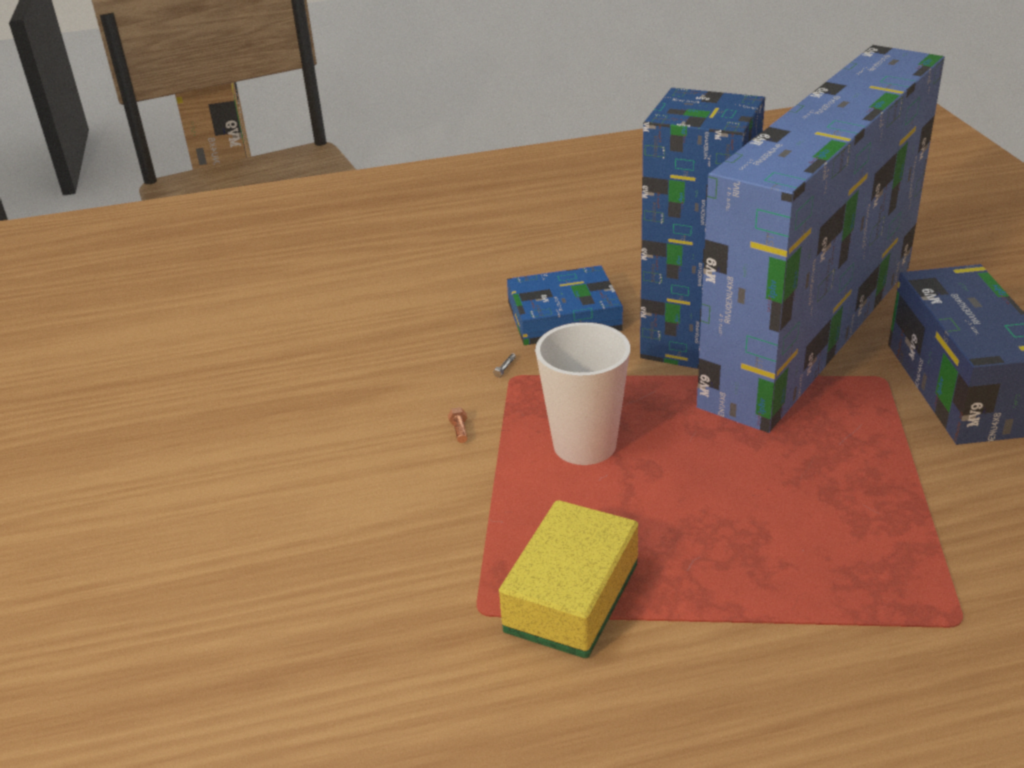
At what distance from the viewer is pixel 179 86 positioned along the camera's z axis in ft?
7.692

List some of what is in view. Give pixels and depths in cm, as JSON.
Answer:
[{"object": "sponge", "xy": [569, 578], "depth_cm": 67.0}]

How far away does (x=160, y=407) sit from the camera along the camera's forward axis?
0.903m

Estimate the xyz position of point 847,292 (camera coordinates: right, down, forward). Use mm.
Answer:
(262, -71, 881)

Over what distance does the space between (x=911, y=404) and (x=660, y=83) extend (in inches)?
129.89

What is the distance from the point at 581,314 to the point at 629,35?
12.176 ft

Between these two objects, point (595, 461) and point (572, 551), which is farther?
point (595, 461)

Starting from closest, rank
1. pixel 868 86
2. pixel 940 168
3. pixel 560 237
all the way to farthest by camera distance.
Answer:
1. pixel 868 86
2. pixel 560 237
3. pixel 940 168

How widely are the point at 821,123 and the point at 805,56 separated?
355.1 centimetres

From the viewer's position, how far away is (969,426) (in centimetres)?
80.1

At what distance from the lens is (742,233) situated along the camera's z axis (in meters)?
0.756

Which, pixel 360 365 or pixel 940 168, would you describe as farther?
pixel 940 168

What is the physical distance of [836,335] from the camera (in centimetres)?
89.2

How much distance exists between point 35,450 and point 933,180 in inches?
34.83

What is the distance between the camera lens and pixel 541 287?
972 millimetres

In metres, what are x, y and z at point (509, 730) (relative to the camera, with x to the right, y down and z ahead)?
(-0.001, 0.194, 0.631)

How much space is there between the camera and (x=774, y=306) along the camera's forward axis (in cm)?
77.0

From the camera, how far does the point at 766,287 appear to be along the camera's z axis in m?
0.766
